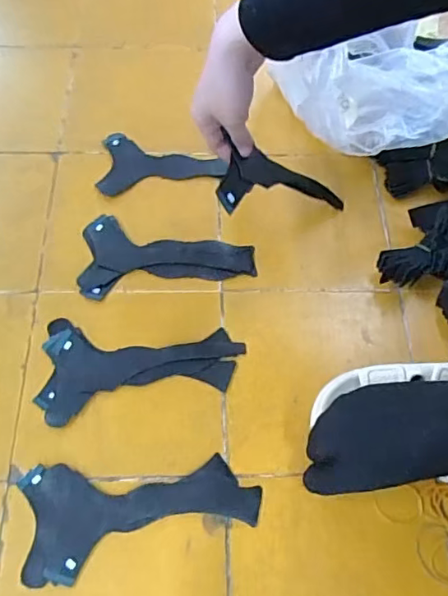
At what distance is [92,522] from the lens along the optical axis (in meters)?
0.484

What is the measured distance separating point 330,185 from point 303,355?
231 millimetres

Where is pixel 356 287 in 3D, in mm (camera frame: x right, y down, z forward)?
(150, -11, 612)

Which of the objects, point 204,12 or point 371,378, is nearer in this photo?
point 371,378

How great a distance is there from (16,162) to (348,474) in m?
0.525

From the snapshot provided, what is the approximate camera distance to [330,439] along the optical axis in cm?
47.9

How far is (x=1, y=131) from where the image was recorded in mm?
694

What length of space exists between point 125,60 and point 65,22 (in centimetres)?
11.9

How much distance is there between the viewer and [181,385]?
0.547 metres

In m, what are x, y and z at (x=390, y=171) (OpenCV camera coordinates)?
(0.208, -0.158, 0.676)

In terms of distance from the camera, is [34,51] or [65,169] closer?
[65,169]

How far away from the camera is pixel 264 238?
0.641m

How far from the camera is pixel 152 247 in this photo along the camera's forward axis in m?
0.618

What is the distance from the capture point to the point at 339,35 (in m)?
0.423

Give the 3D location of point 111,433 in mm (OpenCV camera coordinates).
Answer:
(-107, 130, 523)

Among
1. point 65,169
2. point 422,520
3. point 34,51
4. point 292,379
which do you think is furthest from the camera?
point 34,51

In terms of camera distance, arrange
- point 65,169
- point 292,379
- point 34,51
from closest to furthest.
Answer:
point 292,379, point 65,169, point 34,51

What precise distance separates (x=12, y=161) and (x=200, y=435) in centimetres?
40.9

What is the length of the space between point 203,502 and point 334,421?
0.459 ft

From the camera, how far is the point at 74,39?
775 millimetres

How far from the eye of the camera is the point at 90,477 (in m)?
0.503

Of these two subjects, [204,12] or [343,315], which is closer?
[343,315]

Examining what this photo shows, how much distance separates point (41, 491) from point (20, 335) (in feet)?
0.530
